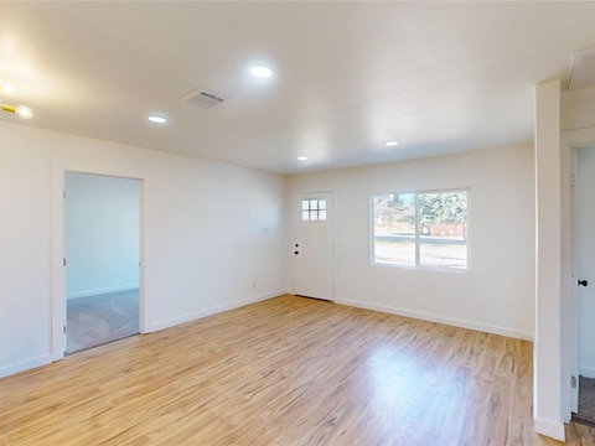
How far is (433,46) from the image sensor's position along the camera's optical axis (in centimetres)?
170

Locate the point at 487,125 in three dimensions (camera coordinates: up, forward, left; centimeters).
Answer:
(100, 307, -196)

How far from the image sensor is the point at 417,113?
107 inches

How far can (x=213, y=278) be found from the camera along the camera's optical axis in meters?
5.00

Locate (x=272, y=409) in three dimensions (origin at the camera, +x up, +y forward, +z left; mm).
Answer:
(-1521, 2499, 201)

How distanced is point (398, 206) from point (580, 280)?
99.3 inches

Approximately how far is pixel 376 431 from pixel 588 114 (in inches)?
111

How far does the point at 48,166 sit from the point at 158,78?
2203mm

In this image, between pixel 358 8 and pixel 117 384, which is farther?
pixel 117 384

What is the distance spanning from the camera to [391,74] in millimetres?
2034

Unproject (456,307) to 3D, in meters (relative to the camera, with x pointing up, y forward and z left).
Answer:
(-1.22, 4.31, -2.30)

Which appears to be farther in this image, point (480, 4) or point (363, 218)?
point (363, 218)

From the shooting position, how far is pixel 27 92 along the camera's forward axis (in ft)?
7.88

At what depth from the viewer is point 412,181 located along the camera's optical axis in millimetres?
4709

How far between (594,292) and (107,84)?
4.48 m

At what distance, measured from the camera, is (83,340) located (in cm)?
405

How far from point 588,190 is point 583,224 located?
0.32m

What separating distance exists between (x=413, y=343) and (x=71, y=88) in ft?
13.8

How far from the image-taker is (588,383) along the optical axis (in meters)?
2.73

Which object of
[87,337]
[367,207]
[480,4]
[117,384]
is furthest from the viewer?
[367,207]

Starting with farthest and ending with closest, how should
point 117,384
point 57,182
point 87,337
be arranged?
point 87,337 → point 57,182 → point 117,384

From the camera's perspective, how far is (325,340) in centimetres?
388

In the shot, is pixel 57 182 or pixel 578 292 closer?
pixel 578 292
